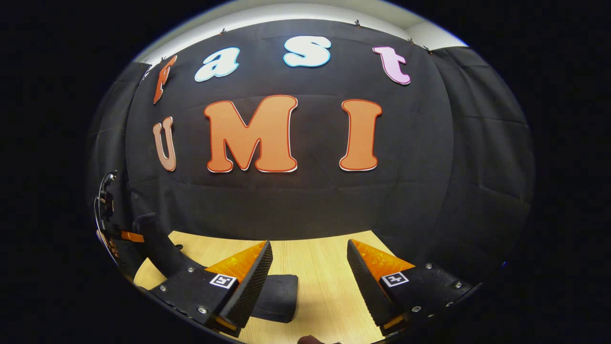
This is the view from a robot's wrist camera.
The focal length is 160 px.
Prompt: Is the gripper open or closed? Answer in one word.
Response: Open

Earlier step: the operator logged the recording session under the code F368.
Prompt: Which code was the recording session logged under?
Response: The recording session was logged under the code F368.

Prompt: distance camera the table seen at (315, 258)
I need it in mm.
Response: 541

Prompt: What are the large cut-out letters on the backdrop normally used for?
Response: They are used to spell out words on a display or sign.

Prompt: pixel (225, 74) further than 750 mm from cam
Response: No

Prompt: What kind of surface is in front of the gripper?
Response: A light wooden table

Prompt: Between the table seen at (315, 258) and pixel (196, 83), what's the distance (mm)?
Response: 953

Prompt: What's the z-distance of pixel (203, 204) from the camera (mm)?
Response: 564

